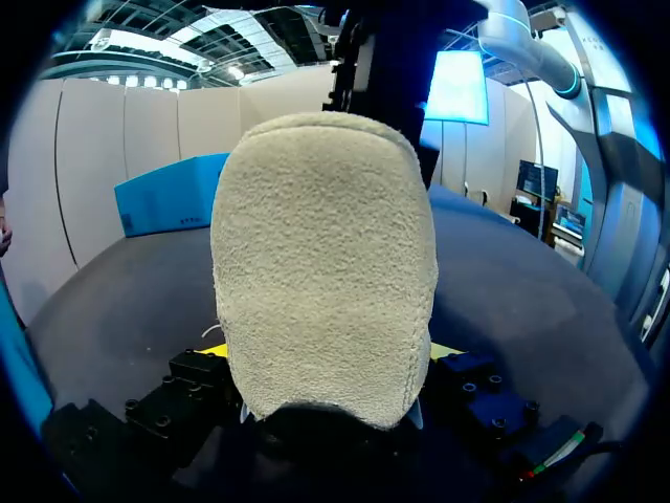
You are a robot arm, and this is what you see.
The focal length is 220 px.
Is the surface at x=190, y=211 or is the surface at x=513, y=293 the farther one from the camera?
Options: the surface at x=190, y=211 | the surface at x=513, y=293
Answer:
the surface at x=190, y=211
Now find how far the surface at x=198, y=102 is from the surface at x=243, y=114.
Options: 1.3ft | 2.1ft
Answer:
2.1ft
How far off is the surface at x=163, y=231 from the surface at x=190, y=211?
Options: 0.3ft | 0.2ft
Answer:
0.3ft
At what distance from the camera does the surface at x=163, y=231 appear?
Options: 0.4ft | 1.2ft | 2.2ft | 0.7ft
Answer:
1.2ft
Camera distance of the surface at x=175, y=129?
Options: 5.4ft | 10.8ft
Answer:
5.4ft
